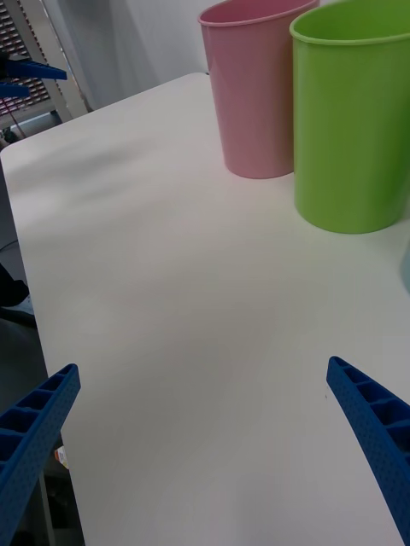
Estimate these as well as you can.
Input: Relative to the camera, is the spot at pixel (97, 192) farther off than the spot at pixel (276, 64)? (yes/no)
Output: yes
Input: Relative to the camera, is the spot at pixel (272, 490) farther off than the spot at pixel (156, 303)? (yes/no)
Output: no
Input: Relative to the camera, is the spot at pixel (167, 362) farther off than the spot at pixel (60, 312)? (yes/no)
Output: no
